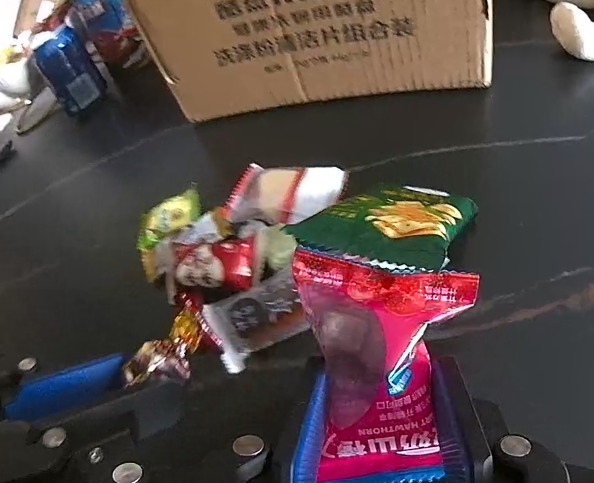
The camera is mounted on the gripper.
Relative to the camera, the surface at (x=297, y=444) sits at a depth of 80 millimetres.
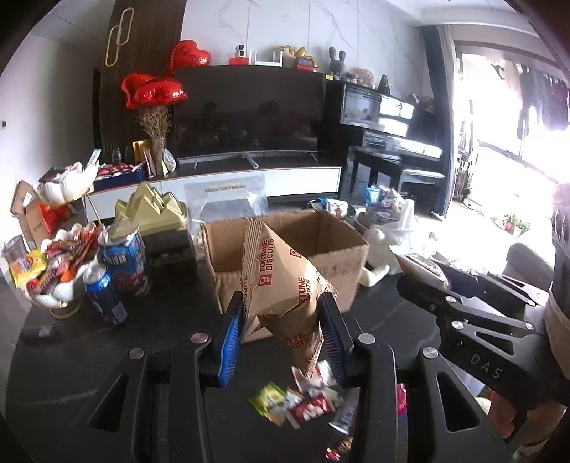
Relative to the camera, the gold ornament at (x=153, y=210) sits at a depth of 440 millimetres.
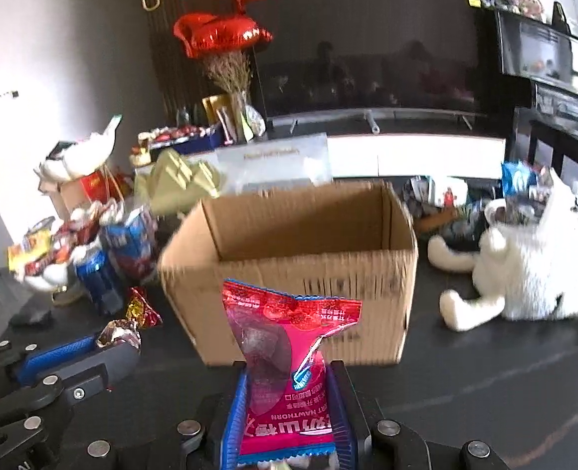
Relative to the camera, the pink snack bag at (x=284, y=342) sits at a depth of 110 millimetres.
